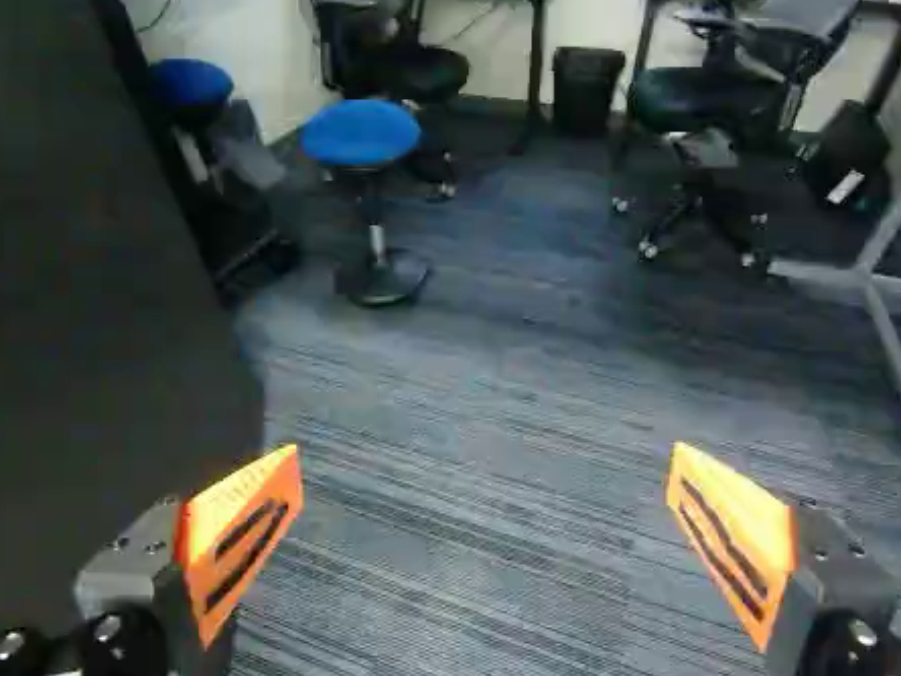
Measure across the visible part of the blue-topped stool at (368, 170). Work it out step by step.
Actual size ≈ 60.9 cm
Edge pixels: (351, 99), (400, 300)
Size in the image = sqrt((400 - 351)^2 + (300 - 99)^2) = 207 px
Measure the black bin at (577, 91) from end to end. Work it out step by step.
Actual size ≈ 30.1 cm
Edge pixels: (555, 91), (611, 91)
Size in the image = 611 - 555 = 56 px
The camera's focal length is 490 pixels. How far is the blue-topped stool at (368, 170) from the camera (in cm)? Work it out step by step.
Distance = focal length * actual size / size in the image = 490 * 60.9 / 207 = 144.2 cm
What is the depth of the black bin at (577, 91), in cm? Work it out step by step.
Distance = focal length * actual size / size in the image = 490 * 30.1 / 56 = 263.4 cm
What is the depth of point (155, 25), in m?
1.701
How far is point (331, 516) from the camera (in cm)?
110.2
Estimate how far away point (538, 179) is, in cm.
235.7
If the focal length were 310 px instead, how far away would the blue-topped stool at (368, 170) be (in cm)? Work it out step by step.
Distance = focal length * actual size / size in the image = 310 * 60.9 / 207 = 91.2 cm
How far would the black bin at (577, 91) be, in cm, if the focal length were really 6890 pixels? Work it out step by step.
Distance = focal length * actual size / size in the image = 6890 * 30.1 / 56 = 3703.4 cm
